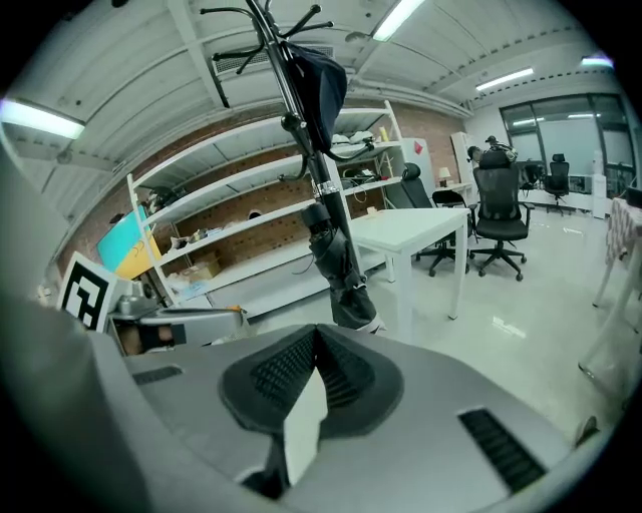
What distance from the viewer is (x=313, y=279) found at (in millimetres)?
1715

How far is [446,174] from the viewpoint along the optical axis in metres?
2.063

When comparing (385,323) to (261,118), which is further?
(261,118)

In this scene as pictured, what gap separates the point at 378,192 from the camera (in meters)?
2.126

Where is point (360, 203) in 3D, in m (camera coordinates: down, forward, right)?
(-0.716, 2.117, 0.600)

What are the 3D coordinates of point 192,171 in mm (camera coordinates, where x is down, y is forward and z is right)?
(-947, 1330, -1487)

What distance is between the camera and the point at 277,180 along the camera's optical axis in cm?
176.7

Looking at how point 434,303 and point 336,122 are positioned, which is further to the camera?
point 336,122

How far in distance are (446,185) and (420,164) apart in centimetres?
126.2

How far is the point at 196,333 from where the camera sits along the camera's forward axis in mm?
106

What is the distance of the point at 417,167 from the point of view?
53.63 inches

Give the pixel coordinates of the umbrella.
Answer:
[337, 254]

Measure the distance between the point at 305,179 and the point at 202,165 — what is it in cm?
126.6

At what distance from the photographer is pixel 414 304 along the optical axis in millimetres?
1113

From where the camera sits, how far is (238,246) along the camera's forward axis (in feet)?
6.076

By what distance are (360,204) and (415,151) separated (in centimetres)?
104.9

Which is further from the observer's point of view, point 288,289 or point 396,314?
point 288,289

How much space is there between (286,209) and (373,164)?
5.265ft
